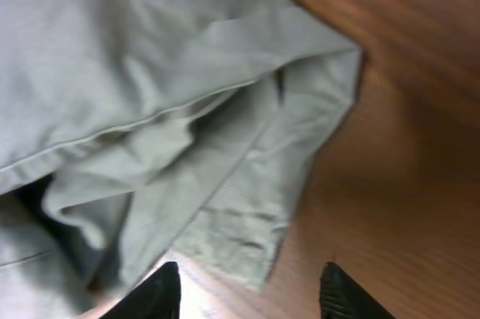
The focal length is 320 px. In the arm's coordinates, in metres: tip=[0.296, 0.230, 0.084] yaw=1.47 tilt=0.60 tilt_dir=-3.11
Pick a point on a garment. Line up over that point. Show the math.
Garment: pixel (170, 101)
Going straight down, the gripper lands at: (265, 256)
Offset right in the picture: about -0.034 m
Offset up in the picture: about 0.067 m
Picture right, in the arm's axes = (cos(yaw), sin(yaw)) = (cos(1.47), sin(1.47)) = (0.101, 0.995)
Picture up, in the arm's axes = (-sin(yaw), cos(yaw)) = (-0.995, 0.101)
Move = offset right * picture right + offset up * picture up = -0.034 * (0.101, 0.995) + 0.067 * (-0.995, 0.101) = (-0.070, -0.027) m
Goal = tip + move = (0.296, 0.230) + (-0.070, -0.027) = (0.226, 0.203) m
Distance to move = sqrt((-0.070)^2 + (-0.027)^2) = 0.075 m
Lined up to begin with (within 0.02 m)? 0.075 >= 0.02, so no
